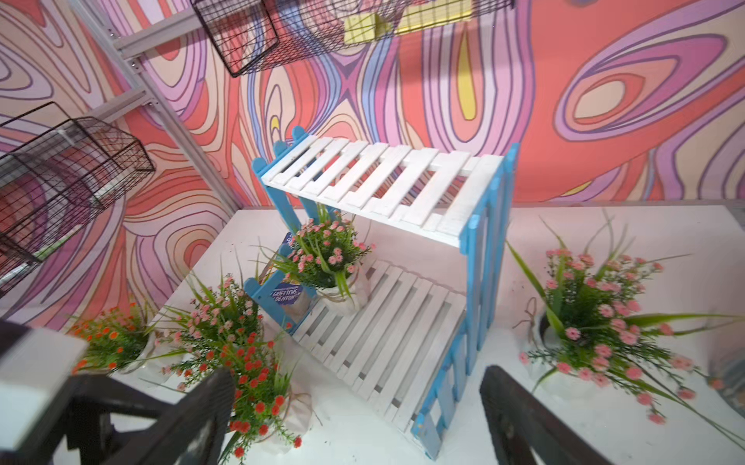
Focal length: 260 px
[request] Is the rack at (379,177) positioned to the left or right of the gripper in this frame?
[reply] Relative to my fingers, the rack at (379,177) is on my right.
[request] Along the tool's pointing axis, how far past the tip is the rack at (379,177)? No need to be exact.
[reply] In the gripper's forward direction, the gap from the tips to the rack at (379,177) measures 8 inches.
